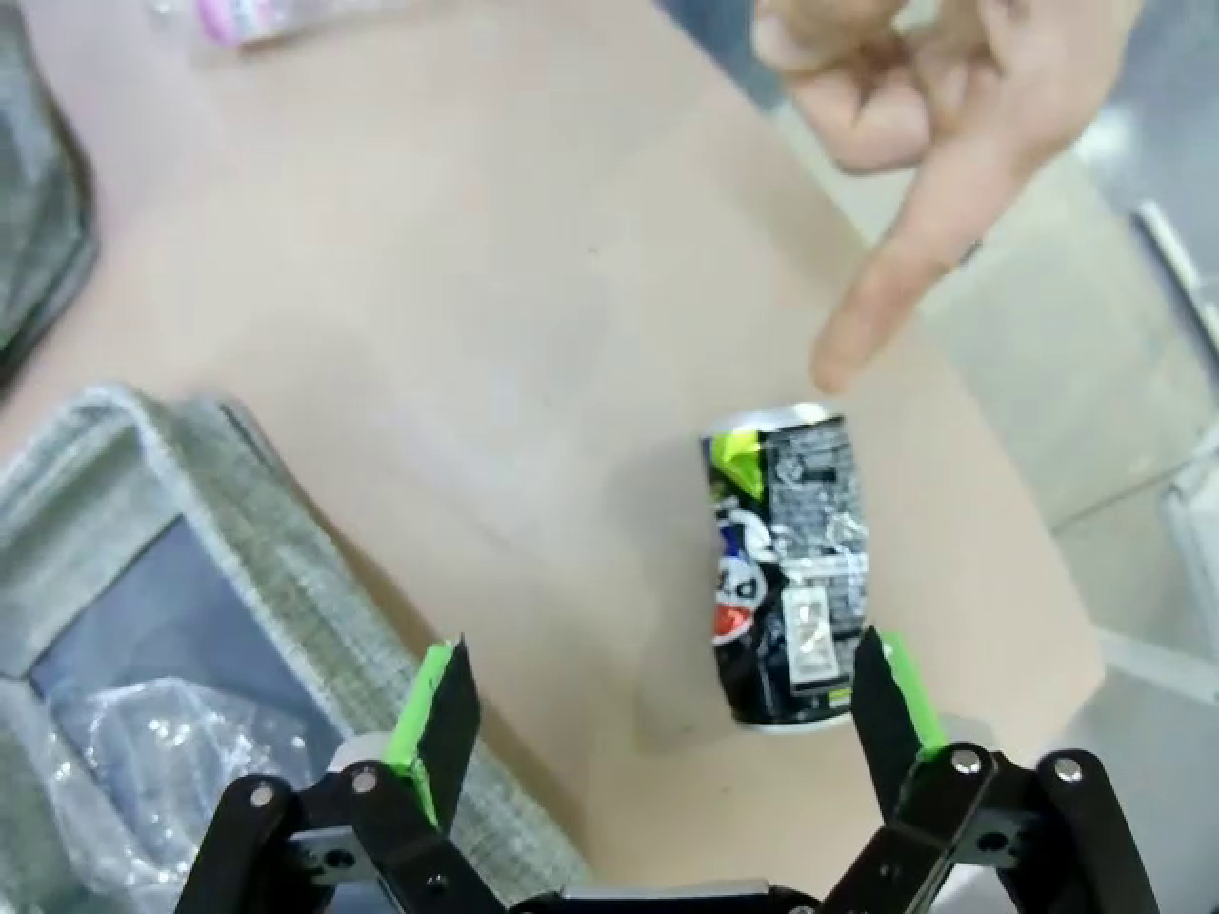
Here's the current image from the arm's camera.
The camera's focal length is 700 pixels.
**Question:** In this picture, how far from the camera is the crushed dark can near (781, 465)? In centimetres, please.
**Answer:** Roughly 22.4 centimetres.

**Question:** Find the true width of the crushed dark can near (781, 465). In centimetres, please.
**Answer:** I'd put it at 5.3 centimetres.

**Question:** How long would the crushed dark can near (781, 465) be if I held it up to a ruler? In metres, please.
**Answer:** I'd guess 0.107 metres.

